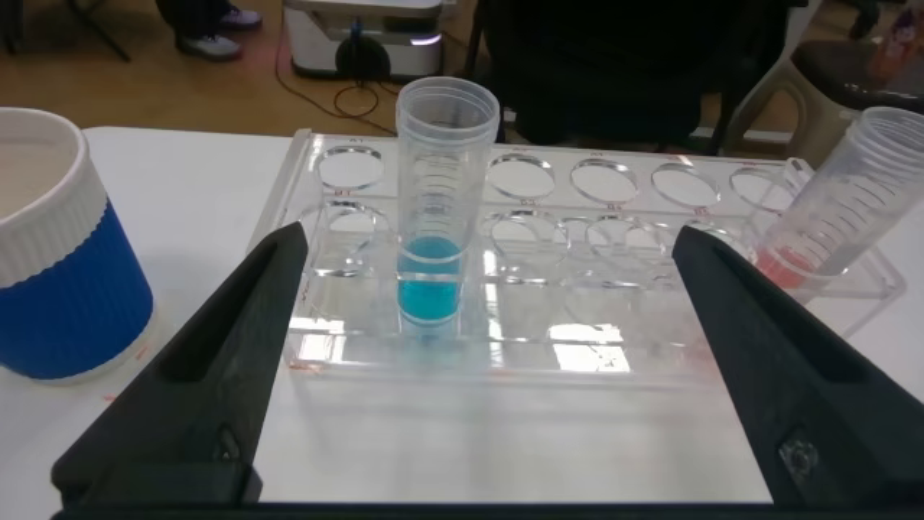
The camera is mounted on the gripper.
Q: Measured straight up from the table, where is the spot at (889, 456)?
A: Its height is 12.6 cm.
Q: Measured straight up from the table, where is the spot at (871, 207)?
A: Its height is 9.9 cm.
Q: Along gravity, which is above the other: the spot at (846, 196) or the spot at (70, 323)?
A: It's the spot at (846, 196).
